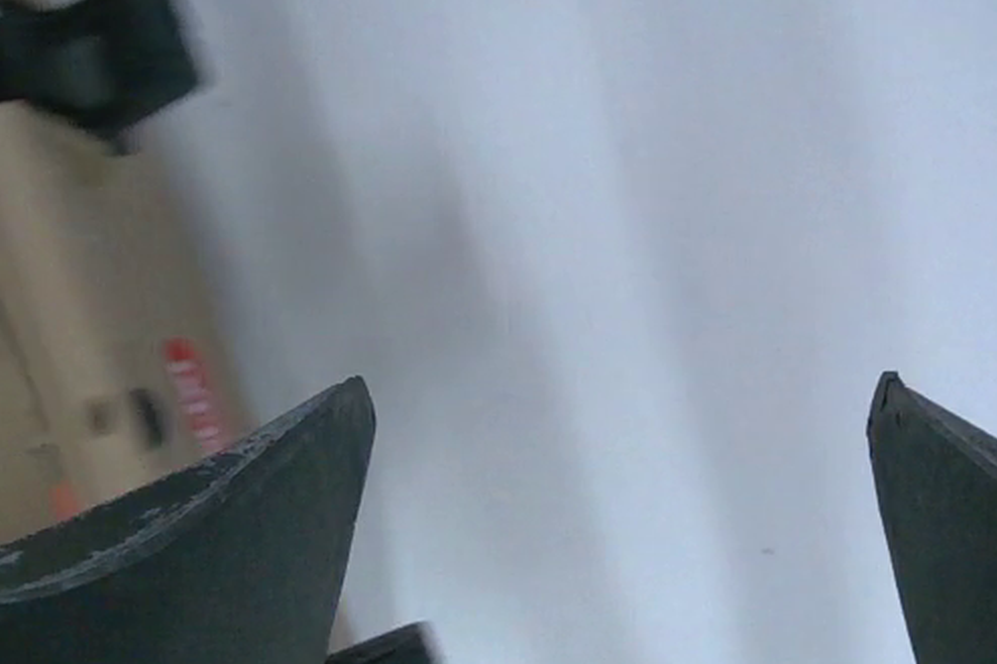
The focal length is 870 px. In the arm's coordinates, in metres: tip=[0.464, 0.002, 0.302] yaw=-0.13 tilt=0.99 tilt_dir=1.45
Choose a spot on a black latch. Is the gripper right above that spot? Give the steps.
Black latch: at (89, 59)
Going straight down, the gripper lands at: (632, 392)
Error right in the image ~ -0.177 m
Error up in the image ~ 0.109 m
Image right, in the arm's axes = (cos(yaw), sin(yaw)) = (cos(-0.13), sin(-0.13)) = (0.992, -0.130)
Image up, in the arm's axes = (-sin(yaw), cos(yaw)) = (0.130, 0.992)
Move = error right * image right + error up * image up = -0.177 * (0.992, -0.130) + 0.109 * (0.130, 0.992) = (-0.161, 0.131) m
Target = tip + move = (0.464, 0.002) + (-0.161, 0.131) = (0.303, 0.133) m
Length of the move = sqrt((-0.161)**2 + 0.131**2) = 0.208 m
Lined up (within 0.02 m)? 0.208 >= 0.02, so no
